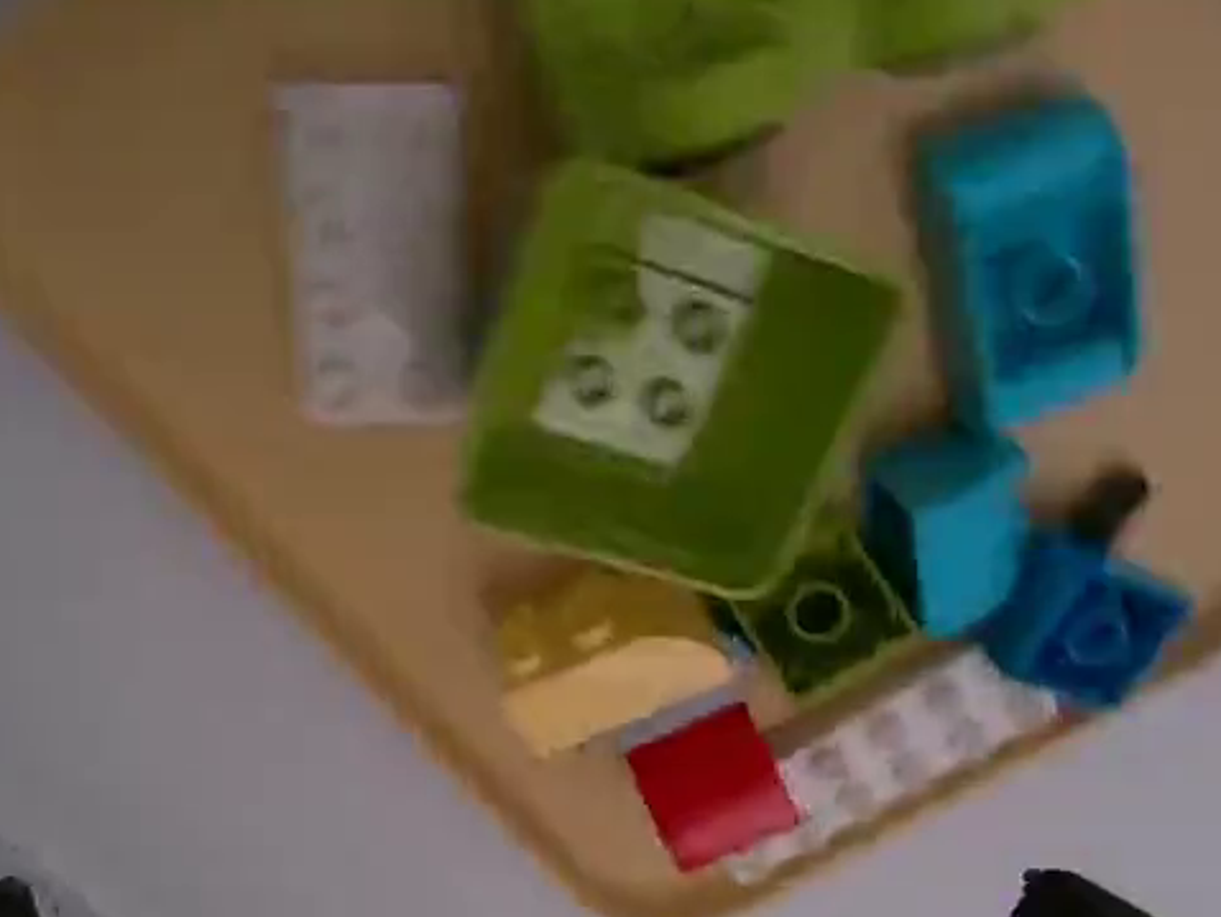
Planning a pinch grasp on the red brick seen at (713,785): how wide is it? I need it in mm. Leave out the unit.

34

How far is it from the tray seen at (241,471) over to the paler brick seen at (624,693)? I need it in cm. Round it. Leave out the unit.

10

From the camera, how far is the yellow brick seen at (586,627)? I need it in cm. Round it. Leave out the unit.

22

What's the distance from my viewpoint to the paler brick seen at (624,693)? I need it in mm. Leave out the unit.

217

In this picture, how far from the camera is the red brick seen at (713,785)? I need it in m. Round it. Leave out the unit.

0.24

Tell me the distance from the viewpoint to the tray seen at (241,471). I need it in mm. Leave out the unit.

216

